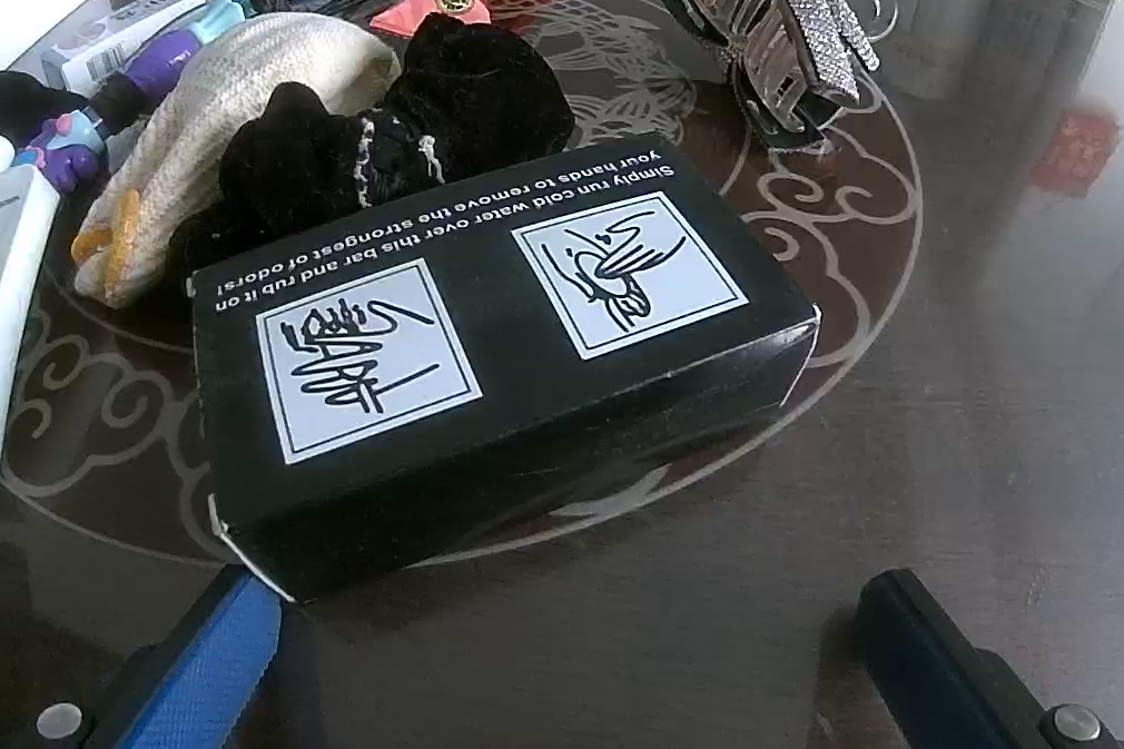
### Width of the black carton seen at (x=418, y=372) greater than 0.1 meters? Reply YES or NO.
NO

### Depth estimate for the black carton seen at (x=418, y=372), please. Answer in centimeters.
around 10.1 centimeters

